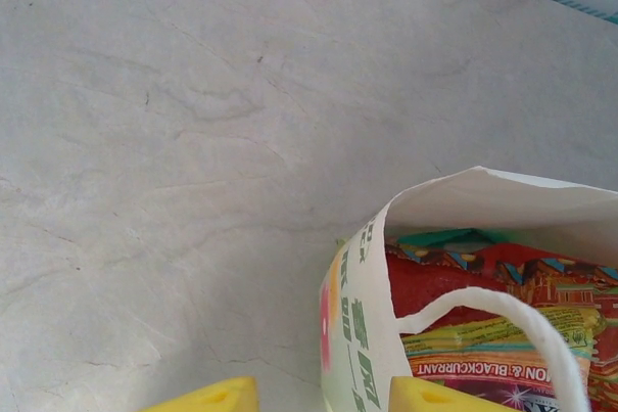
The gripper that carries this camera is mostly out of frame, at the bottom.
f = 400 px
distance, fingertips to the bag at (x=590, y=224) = 6.3 in
